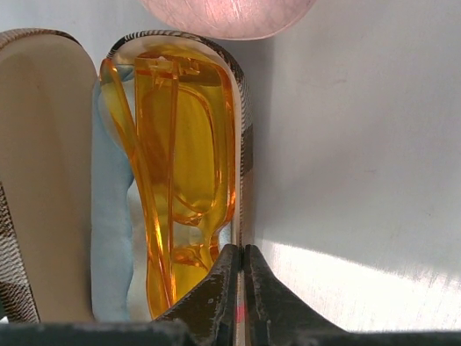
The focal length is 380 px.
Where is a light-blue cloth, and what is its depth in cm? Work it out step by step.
Position in the image: (111, 256)
Opposite edges: (91, 201), (127, 201)
Size in pixels = 127 - 91 = 36 px
True size ≈ 1.3 cm
Distance from the camera = focal length · true size / size in pixels = 380 · 1.3 / 36 = 13.7 cm
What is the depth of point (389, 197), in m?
0.124
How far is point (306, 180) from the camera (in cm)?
13.7
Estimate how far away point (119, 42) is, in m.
0.124
